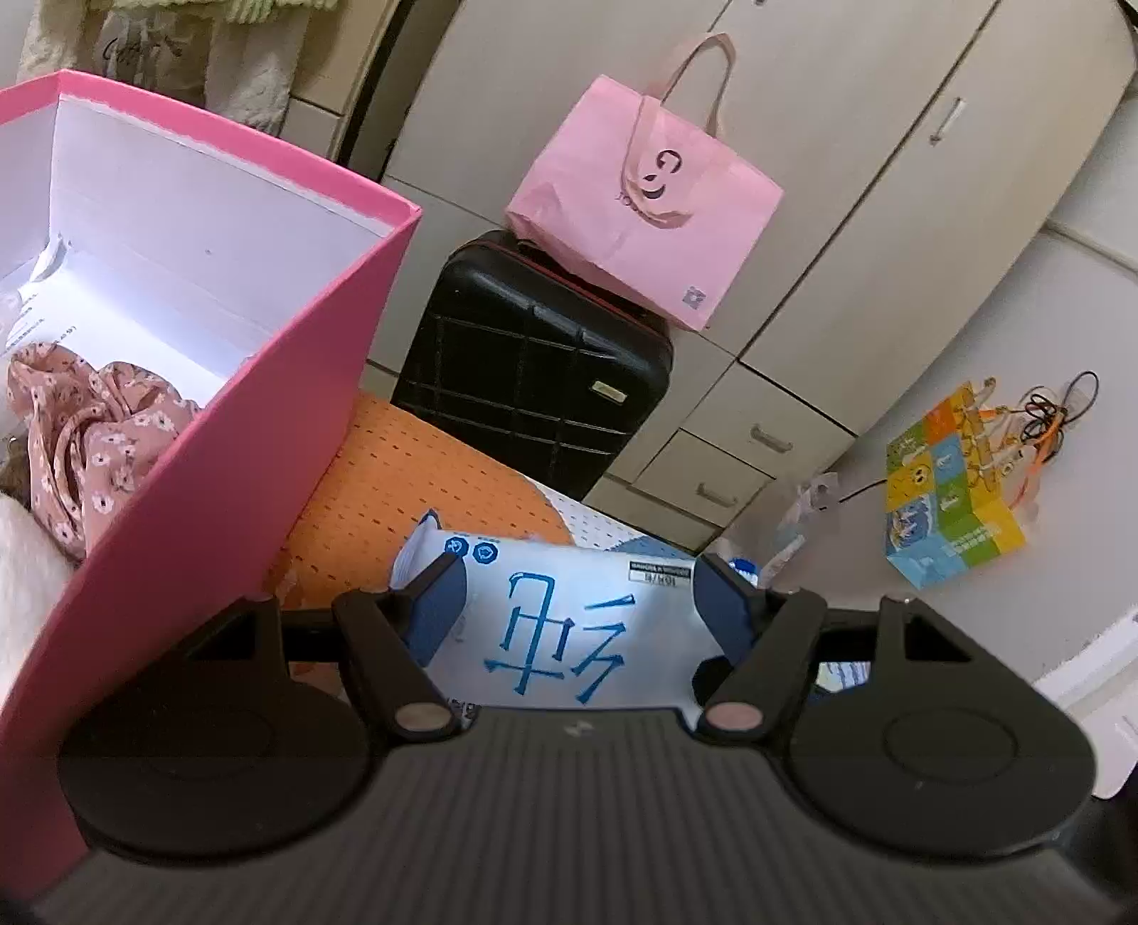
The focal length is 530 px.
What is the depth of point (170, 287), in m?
0.163
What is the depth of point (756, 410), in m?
0.993
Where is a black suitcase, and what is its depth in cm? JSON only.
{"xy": [543, 371], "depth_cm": 71.1}
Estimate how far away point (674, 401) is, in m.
1.005
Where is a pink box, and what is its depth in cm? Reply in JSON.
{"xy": [227, 261], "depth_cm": 15.6}
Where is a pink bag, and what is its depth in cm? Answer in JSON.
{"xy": [646, 207], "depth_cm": 66.2}
